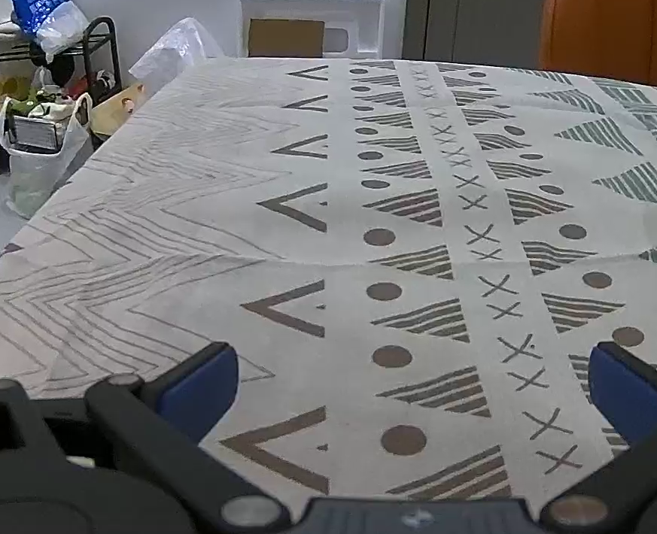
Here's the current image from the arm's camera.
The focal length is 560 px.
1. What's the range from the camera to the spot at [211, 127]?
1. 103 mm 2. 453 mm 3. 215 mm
2
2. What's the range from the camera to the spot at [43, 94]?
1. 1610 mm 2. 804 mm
1
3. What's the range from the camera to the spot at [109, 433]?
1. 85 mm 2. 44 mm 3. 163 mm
1
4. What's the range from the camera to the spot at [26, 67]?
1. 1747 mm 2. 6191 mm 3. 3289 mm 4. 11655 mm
1
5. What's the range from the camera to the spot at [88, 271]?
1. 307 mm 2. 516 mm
1
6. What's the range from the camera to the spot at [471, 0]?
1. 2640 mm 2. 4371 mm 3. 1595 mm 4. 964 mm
3
